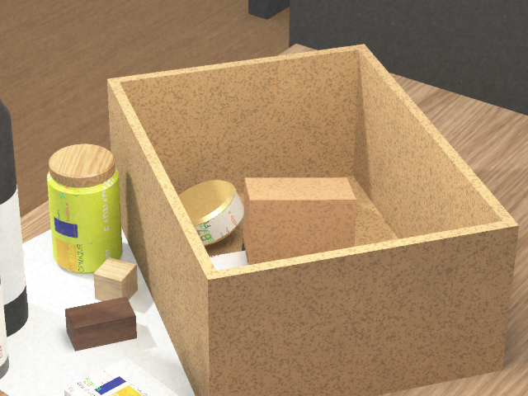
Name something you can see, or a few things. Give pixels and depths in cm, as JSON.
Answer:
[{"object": "block", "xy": [115, 280], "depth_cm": 155.4}]

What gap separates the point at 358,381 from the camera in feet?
4.700

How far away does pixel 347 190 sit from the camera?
4.975 feet

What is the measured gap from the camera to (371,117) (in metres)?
1.700

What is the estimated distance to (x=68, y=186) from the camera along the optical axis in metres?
1.561

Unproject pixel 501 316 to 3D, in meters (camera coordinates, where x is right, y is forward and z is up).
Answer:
(0.228, 1.447, -0.114)

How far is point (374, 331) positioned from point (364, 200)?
1.191 ft

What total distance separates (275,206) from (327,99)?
277mm

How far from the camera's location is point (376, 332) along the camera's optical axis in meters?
1.408

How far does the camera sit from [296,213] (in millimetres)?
1491

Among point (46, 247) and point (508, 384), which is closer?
point (508, 384)

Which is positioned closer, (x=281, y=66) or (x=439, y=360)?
(x=439, y=360)

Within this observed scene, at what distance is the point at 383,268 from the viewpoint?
4.498ft

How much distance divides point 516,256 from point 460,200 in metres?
0.196

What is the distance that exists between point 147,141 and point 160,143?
166 mm

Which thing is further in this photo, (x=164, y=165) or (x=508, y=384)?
(x=164, y=165)

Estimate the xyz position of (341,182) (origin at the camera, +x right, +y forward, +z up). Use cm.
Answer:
(8.0, 153.8, 1.6)

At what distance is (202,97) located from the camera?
1676 millimetres
